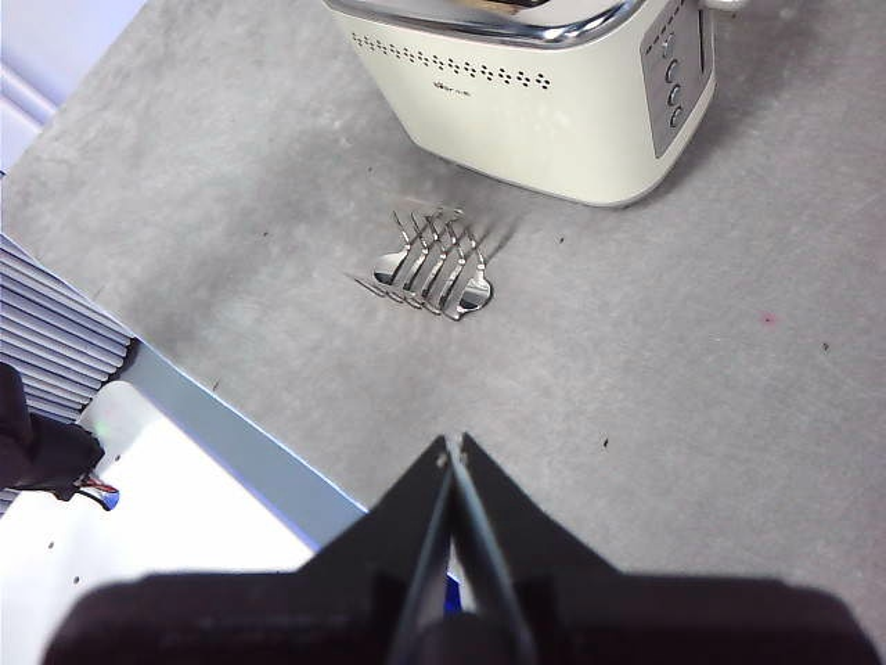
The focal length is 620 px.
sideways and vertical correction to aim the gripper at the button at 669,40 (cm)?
12.6 centimeters right; 9.7 centimeters up.

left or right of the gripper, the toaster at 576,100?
Right.

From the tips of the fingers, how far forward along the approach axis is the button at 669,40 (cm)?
About 30.1 centimeters.

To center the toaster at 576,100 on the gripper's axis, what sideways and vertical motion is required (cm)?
7.3 centimeters right; 6.5 centimeters up.

